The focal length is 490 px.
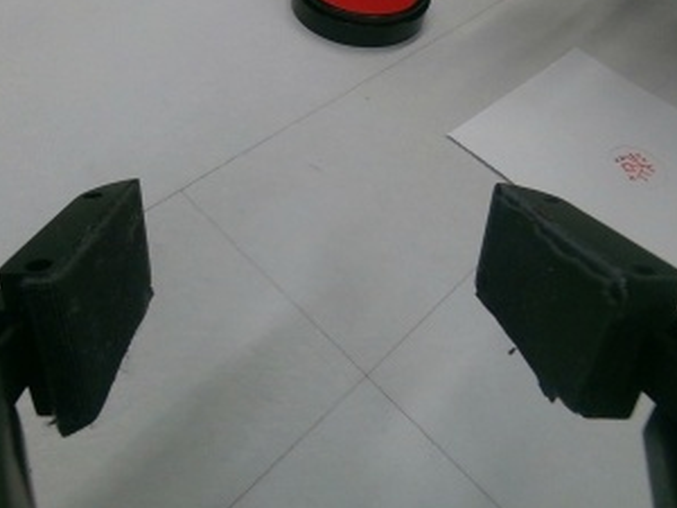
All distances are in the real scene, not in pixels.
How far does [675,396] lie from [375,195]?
0.123 m

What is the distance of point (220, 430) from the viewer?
0.416ft

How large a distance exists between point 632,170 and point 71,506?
0.233m

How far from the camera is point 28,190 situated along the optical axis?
15.7 cm

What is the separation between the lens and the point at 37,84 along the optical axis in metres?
0.186

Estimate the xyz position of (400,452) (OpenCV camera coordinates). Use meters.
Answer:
(0.016, 0.053, 0.133)

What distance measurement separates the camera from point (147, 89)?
0.196m

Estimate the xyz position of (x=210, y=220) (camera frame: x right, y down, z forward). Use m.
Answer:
(-0.044, -0.012, 0.165)

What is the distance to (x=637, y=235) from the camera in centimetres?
19.5

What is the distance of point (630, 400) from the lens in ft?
0.278

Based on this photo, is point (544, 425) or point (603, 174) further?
point (603, 174)

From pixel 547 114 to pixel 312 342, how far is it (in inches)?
6.16

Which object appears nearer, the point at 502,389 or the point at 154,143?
the point at 502,389

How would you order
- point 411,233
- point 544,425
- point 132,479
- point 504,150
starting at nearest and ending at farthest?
point 132,479 → point 544,425 → point 411,233 → point 504,150

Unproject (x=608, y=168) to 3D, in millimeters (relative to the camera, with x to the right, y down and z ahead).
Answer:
(109, -35, 214)

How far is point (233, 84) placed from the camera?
0.677 ft

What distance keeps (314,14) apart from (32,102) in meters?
0.130

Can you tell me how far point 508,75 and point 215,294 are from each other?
6.99 inches

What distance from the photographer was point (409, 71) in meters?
0.231

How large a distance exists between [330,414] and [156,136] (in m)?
0.122

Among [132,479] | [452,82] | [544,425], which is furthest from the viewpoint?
[452,82]

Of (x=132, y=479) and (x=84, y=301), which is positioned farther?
(x=132, y=479)

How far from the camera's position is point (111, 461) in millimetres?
117
